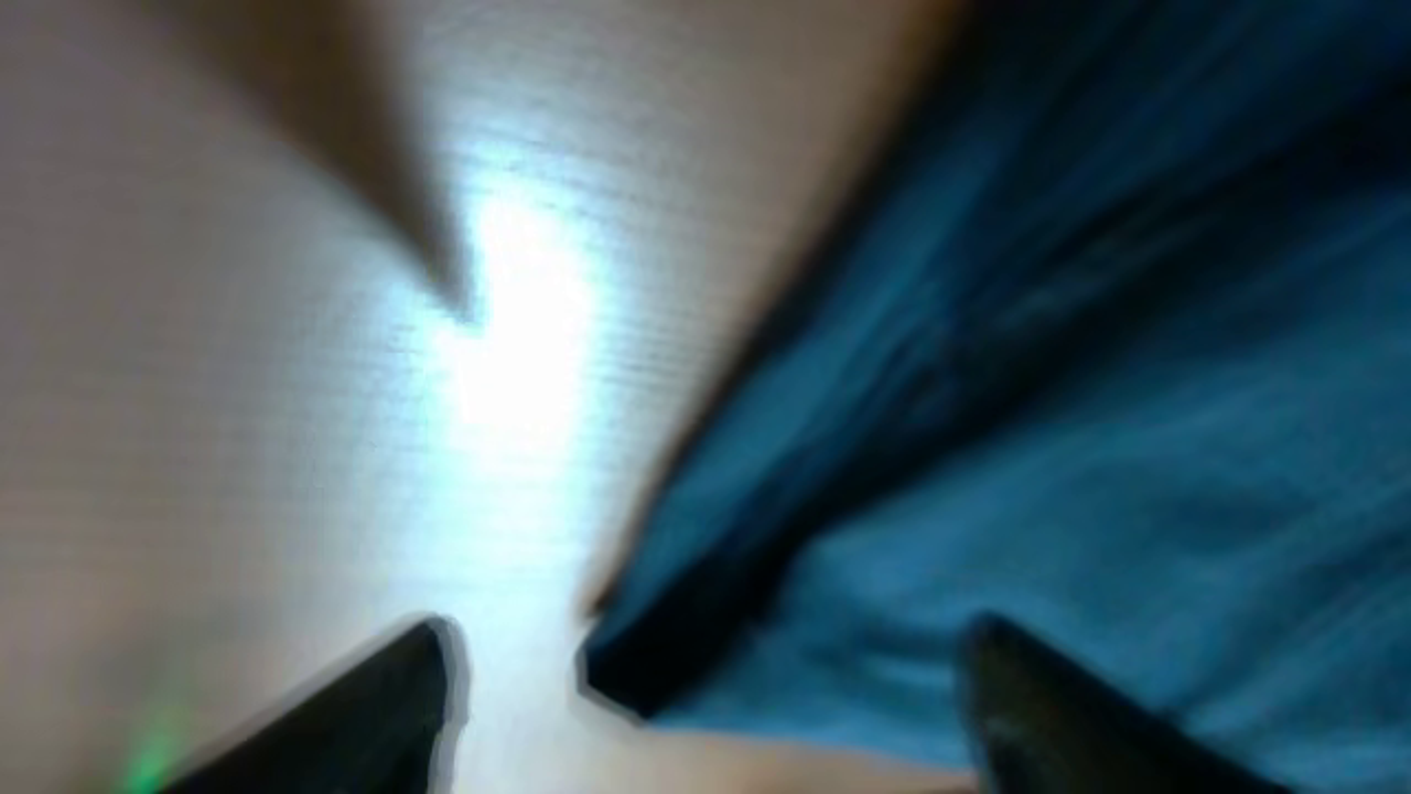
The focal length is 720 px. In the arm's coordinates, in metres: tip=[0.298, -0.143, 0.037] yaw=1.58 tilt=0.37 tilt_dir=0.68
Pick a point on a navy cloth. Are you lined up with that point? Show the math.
Navy cloth: at (1110, 153)
Where the gripper would land: (644, 404)
Gap right in the picture ~ 0.075 m
Gap up in the picture ~ 0.043 m
Picture right, in the arm's axes = (cos(yaw), sin(yaw)) = (cos(1.58), sin(1.58)) = (-0.009, 1.000)
Picture up, in the arm's axes = (-sin(yaw), cos(yaw)) = (-1.000, -0.009)
Move = gap right * picture right + gap up * picture up = 0.075 * (-0.009, 1.000) + 0.043 * (-1.000, -0.009) = (-0.044, 0.075) m
New position = tip + move = (0.298, -0.143) + (-0.044, 0.075) = (0.254, -0.068) m
Distance to move = sqrt((-0.044)**2 + 0.075**2) = 0.087 m
Lined up (within 0.02 m)? 0.087 >= 0.02, so no
